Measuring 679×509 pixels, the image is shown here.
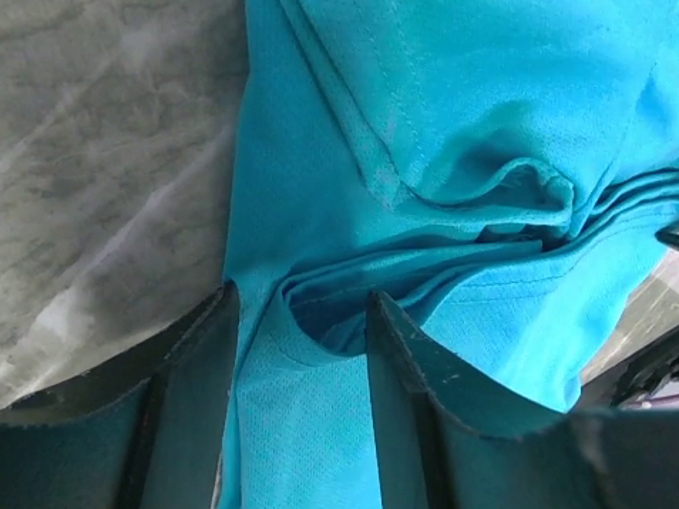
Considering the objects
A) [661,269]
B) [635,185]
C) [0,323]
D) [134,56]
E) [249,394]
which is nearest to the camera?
[134,56]

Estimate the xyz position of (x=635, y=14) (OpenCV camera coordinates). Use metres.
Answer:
(0.074, -0.060, 0.139)

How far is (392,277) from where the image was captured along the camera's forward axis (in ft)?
0.532

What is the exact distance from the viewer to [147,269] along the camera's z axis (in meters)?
0.130

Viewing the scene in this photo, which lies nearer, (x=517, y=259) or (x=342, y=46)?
(x=342, y=46)

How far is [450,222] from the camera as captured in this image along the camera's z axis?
0.506 feet

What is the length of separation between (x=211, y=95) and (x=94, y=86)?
0.023m

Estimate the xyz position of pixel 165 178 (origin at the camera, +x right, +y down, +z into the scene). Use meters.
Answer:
(-0.037, -0.016, 0.117)

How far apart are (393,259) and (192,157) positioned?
0.211 ft

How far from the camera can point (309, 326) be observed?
0.155 m

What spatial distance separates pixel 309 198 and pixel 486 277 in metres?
0.071

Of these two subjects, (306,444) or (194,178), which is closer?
(194,178)

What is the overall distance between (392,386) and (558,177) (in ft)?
0.342

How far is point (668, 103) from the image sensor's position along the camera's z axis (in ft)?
0.605

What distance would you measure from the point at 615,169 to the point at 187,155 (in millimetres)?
146

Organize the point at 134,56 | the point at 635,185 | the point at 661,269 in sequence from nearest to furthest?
the point at 134,56, the point at 635,185, the point at 661,269

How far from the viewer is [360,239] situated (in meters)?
0.149

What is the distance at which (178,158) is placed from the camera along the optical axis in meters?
0.116

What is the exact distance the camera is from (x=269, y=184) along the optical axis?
0.411 feet

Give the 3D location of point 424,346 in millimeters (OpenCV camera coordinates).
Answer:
(16, 17, 103)

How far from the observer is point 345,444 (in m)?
0.193

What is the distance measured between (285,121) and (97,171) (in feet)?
0.129
